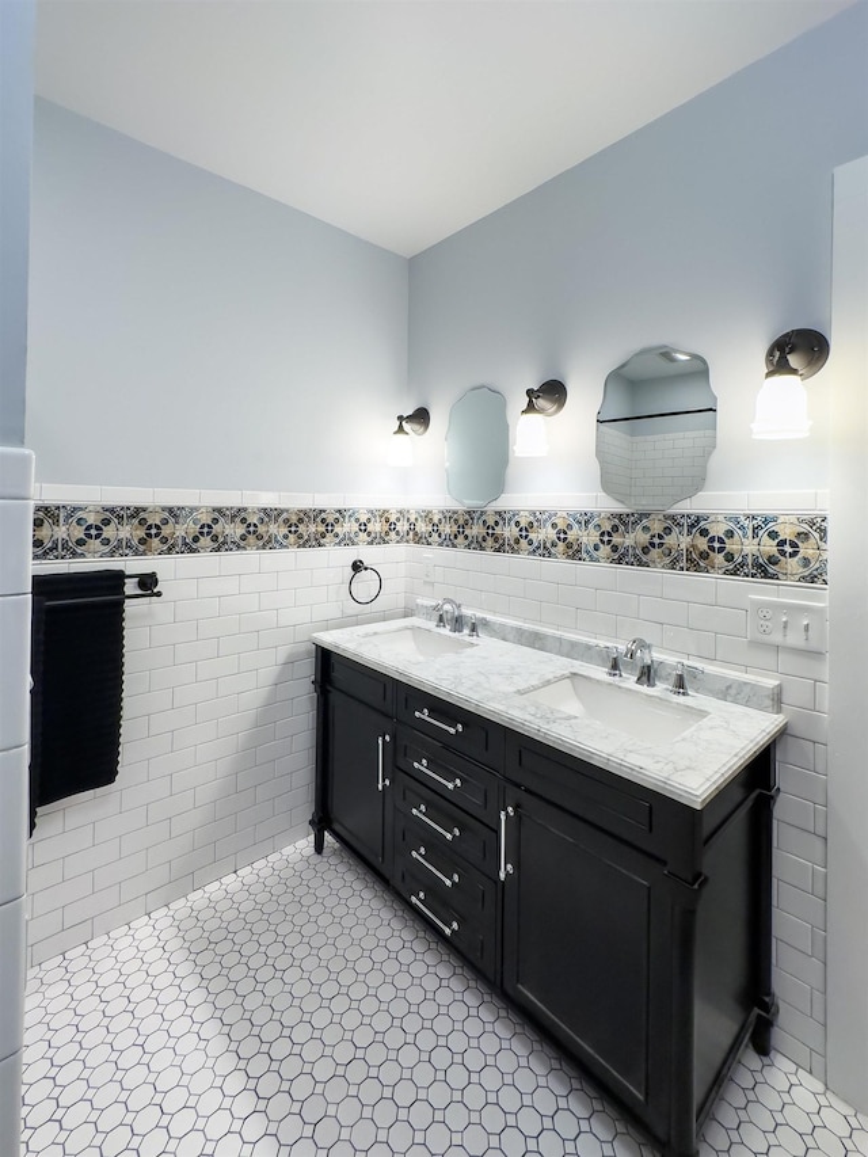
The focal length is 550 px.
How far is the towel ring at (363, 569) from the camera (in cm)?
245.1
